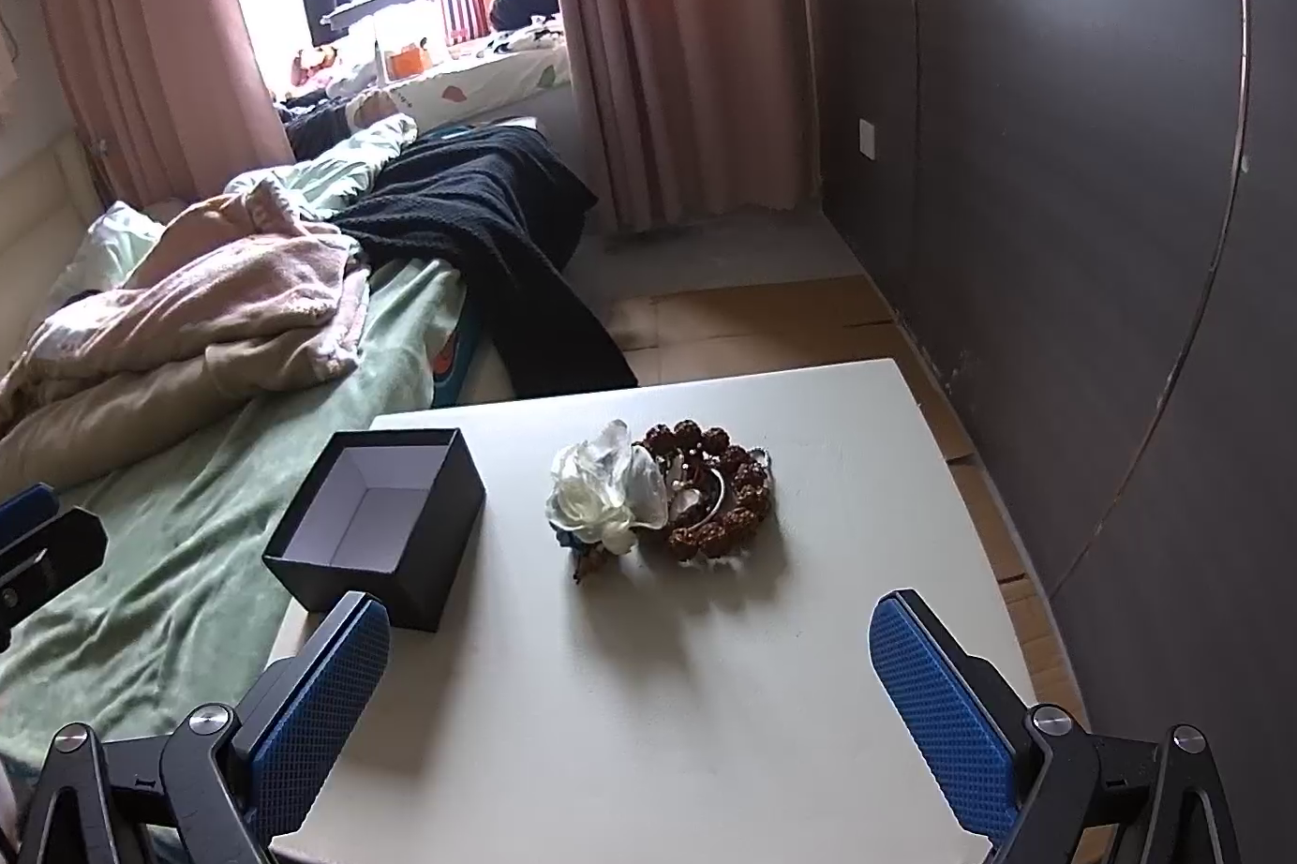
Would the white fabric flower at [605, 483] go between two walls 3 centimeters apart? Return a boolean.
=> false
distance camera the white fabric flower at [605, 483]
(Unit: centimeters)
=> About 31.9 centimeters.
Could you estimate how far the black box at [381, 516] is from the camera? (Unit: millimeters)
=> The black box at [381, 516] sits about 385 millimeters away.
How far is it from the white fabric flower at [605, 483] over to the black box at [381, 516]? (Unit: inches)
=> About 7.1 inches apart.
